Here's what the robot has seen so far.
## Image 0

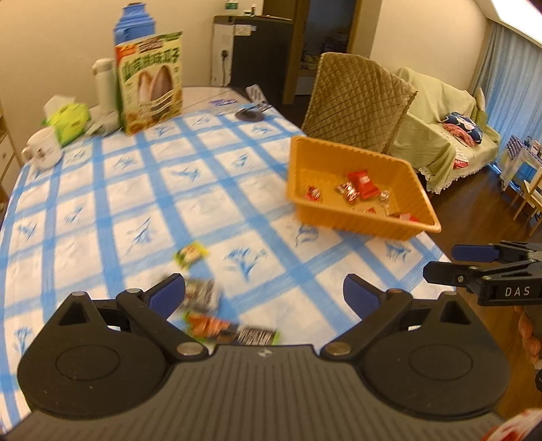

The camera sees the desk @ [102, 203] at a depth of 38.9 cm.
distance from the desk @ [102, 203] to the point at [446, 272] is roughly 50.3 cm
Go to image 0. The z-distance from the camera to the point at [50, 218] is 34.5 cm.
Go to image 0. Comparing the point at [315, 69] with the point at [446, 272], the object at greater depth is the point at [315, 69].
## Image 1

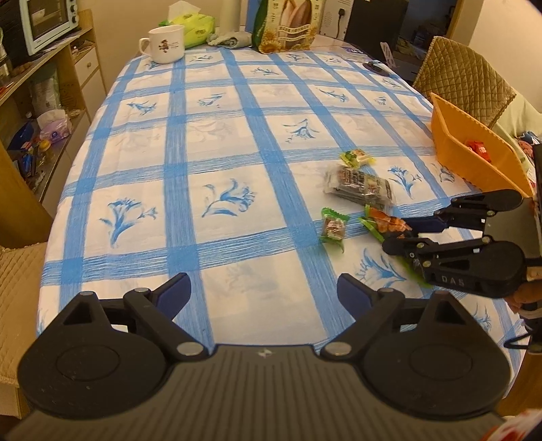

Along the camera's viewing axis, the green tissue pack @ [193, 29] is 51.6 cm out.
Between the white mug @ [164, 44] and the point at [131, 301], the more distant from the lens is the white mug @ [164, 44].
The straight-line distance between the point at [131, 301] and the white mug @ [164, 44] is 56.3 cm.
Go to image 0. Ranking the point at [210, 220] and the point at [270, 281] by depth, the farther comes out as the point at [210, 220].
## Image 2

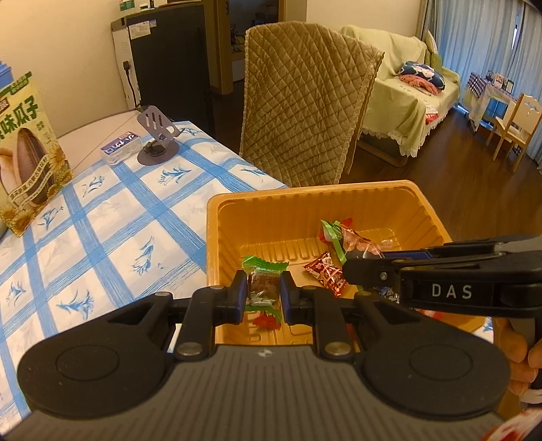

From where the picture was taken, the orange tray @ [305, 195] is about 28.6 cm away.
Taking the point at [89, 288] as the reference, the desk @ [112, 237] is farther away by 5.6 cm.
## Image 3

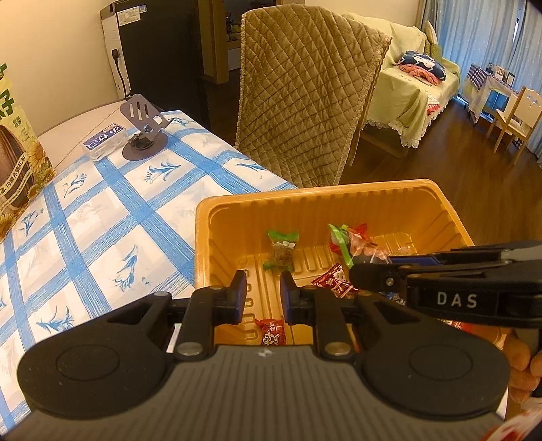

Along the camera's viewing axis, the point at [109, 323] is 6.3 cm out.
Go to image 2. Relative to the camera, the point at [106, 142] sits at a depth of 50.1 cm.
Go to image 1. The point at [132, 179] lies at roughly 26.4 cm from the camera.
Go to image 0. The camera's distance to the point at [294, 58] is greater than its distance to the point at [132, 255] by 215.3 cm.
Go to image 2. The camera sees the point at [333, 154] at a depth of 72.5 cm.
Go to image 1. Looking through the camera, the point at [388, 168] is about 32.3 cm away.
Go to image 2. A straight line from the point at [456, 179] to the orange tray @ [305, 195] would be 212.3 cm long.
